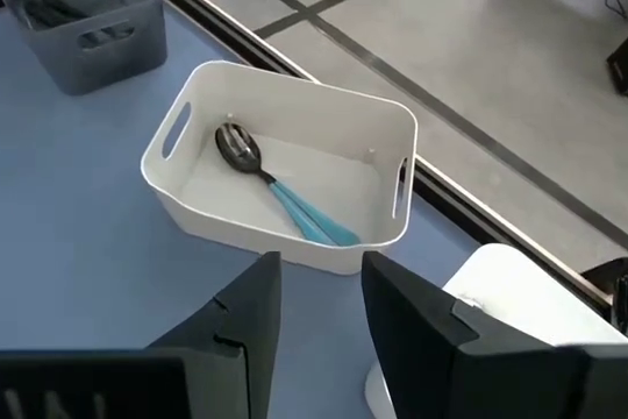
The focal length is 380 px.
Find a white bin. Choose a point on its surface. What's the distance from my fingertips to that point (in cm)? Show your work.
Where the fingertips would meet: at (333, 272), depth ≈ 10.9 cm
White bin: at (334, 134), depth ≈ 36.4 cm
Ahead = object depth - fingertip depth = 36.4 - 10.9 = 25.5 cm
Right of the fingertips ≈ 2.6 cm
Down from the fingertips ≈ -8.9 cm
Straight-line distance = √(ahead² + right² + down²) = √(25.5² + 2.6² + (-8.9)²) = 27.1 cm
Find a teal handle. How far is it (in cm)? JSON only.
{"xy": [332, 232], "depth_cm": 33.6}
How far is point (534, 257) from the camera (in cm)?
33.0
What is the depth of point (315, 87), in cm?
32.7
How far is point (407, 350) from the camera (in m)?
0.077
